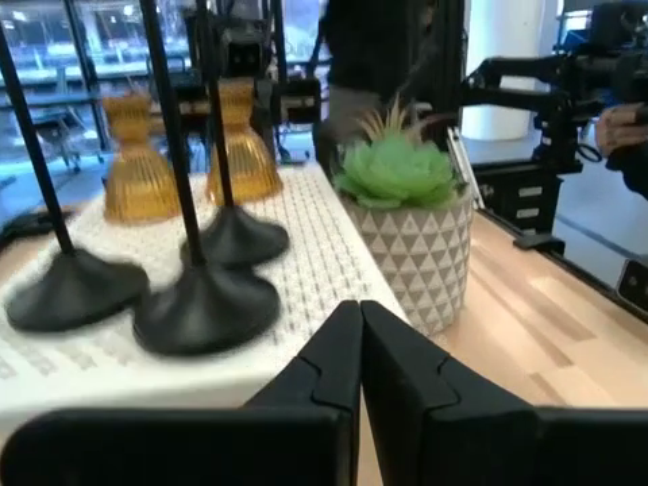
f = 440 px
The z-distance from the camera to pixel 583,332 is 16.4 in.
The image puts pixel 442,134 at a depth of 31.8 in.
Pixel 544,304 and pixel 442,134 sit about 17.2 in from each other.
Measured point to point, pixel 336,385 and pixel 583,332 are 17.1 in apart.
Looking at pixel 544,304 and pixel 269,88, what sits nearer the lens is pixel 544,304.
As far as I can tell, pixel 257,80 is 22.2 in from the camera.
